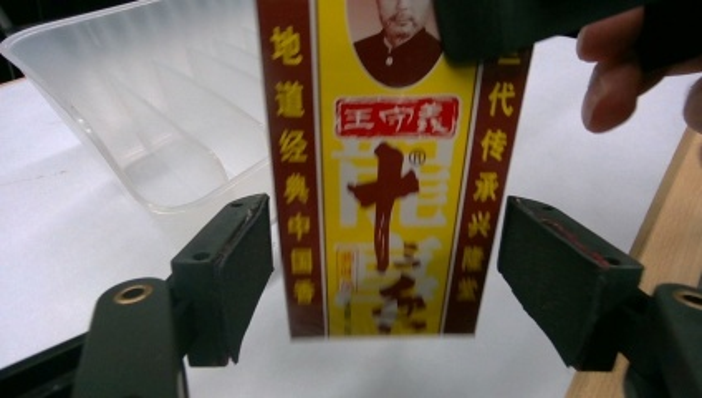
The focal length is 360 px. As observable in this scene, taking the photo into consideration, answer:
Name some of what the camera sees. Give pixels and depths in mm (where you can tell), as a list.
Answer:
- clear plastic tray (141, 100)
- yellow-and-red box (384, 166): 88 mm

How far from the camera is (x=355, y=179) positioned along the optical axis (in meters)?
0.089

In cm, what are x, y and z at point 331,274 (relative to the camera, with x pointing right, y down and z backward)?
(-0.5, 2.1, -10.0)

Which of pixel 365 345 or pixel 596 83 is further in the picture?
pixel 365 345

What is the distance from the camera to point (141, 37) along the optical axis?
0.230 m

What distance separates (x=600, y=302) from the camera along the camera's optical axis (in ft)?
0.215

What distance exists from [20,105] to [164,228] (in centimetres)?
27.5

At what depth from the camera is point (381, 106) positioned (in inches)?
2.70

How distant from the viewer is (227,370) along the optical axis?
0.519 ft

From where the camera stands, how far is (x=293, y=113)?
0.069 m

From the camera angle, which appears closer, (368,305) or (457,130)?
(457,130)

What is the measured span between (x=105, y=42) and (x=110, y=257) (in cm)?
13.0

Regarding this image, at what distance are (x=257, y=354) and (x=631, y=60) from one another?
0.177 meters

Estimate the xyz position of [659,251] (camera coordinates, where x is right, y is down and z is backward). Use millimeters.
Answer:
(172, 29, -199)

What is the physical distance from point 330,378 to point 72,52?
23.0cm

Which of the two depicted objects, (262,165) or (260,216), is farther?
(262,165)

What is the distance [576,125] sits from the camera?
0.936 ft

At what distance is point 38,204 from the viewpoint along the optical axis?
0.232 m
